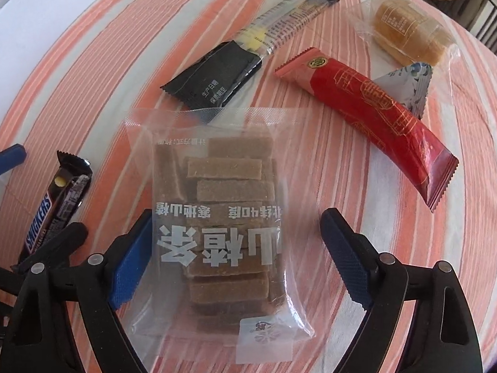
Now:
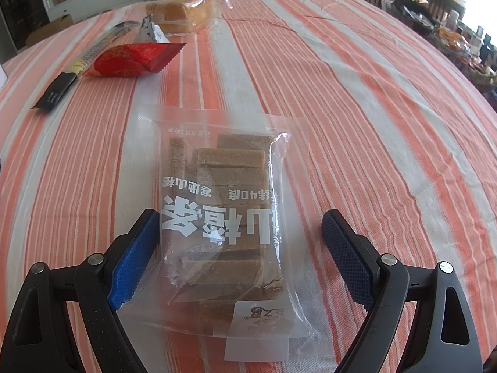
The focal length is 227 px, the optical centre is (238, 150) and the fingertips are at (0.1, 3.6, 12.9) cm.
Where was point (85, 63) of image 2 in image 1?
[273, 40]
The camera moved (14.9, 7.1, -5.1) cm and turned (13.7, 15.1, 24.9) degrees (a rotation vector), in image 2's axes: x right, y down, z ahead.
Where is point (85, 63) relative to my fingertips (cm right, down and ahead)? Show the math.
Match in image 1: (273, 40)
Lens distortion: too large to triangulate
Depth by eye ~ 22.0 cm
Right of the camera ~ -19.1 cm
Down from the camera ~ -10.8 cm
Offset = (right, down, depth) - fingertips = (-19.1, -10.8, 22.0) - (0.1, 3.6, 12.9) = (-19.2, -14.4, 9.1) cm
Between the fingers? no
